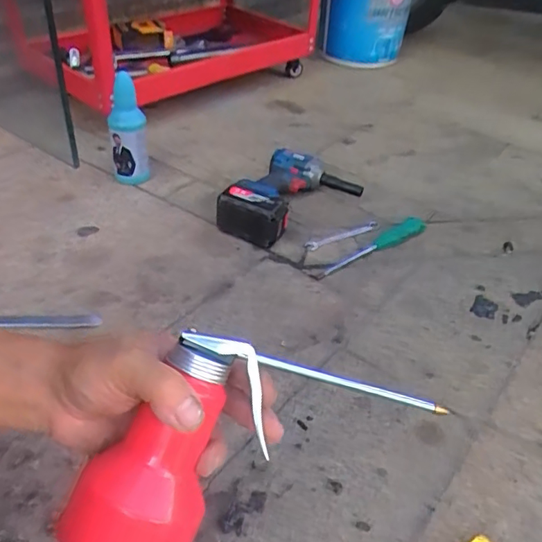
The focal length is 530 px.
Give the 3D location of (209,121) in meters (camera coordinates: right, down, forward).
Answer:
(-0.142, -0.346, 1.231)

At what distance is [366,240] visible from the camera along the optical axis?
90.5 centimetres

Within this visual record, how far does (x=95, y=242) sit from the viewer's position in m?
0.88

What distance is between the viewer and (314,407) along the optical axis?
2.149 feet

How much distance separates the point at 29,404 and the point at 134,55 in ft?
3.75

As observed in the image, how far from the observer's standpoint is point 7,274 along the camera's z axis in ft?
2.64

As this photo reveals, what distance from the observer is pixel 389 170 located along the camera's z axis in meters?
1.12

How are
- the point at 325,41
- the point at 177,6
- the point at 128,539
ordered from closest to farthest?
the point at 128,539
the point at 177,6
the point at 325,41

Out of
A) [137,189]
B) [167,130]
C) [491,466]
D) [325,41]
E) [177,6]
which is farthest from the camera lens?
[325,41]

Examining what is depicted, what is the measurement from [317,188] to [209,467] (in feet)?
2.47

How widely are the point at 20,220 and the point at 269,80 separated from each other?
0.80m

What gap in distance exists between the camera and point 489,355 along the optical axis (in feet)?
2.38

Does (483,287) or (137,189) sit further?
(137,189)

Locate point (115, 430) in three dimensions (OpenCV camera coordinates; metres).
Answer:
(-0.100, 0.103, 0.343)

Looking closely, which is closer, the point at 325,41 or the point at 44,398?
the point at 44,398

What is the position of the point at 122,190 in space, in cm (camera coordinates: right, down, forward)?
(-28.1, -15.1, 100.4)

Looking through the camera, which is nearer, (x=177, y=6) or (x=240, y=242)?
(x=240, y=242)

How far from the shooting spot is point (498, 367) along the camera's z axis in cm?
71.0

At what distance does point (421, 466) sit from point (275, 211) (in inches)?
17.01

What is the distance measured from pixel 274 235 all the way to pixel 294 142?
0.39m

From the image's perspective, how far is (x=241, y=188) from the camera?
88.5cm

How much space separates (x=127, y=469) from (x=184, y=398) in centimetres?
5.5

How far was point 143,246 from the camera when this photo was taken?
87.8 cm
